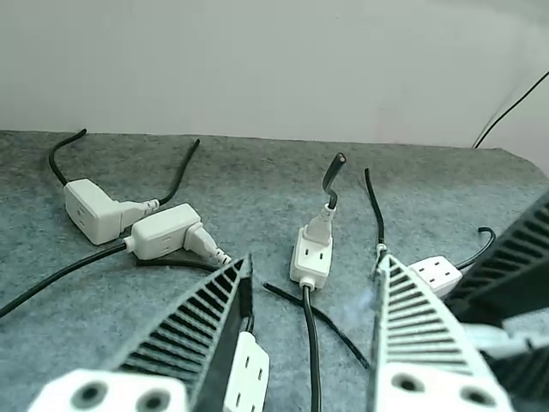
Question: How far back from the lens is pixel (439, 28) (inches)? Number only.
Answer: 18.8

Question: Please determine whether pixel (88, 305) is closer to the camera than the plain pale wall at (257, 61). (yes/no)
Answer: Yes

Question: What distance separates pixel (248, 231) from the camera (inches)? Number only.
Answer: 13.3

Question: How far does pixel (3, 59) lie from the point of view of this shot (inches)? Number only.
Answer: 13.2

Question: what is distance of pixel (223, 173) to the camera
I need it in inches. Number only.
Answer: 15.8

